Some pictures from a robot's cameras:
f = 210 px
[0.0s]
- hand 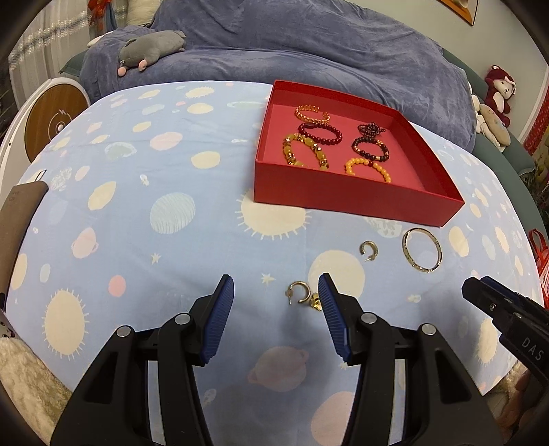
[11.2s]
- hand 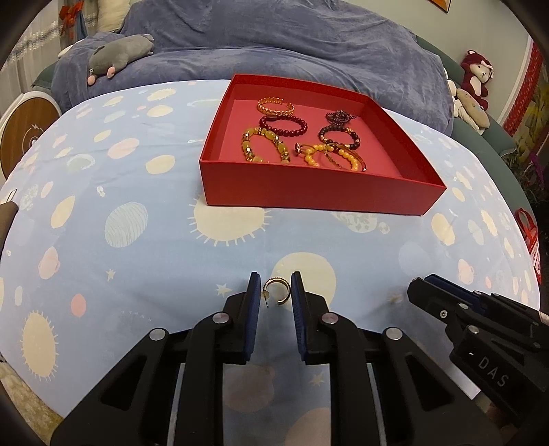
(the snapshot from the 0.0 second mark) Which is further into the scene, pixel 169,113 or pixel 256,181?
Pixel 169,113
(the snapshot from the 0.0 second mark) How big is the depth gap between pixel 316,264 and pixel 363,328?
99 millimetres
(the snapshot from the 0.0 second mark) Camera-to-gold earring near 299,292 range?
154 millimetres
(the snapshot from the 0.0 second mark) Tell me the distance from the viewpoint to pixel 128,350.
53 millimetres
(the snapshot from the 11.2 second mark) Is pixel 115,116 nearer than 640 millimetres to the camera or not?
Yes
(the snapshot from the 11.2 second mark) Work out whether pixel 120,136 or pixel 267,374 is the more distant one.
Pixel 120,136
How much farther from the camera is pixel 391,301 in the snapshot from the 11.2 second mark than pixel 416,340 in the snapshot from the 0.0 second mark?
84 millimetres
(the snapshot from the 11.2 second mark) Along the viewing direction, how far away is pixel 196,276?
140 millimetres
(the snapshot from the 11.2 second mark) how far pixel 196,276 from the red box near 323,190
118 millimetres
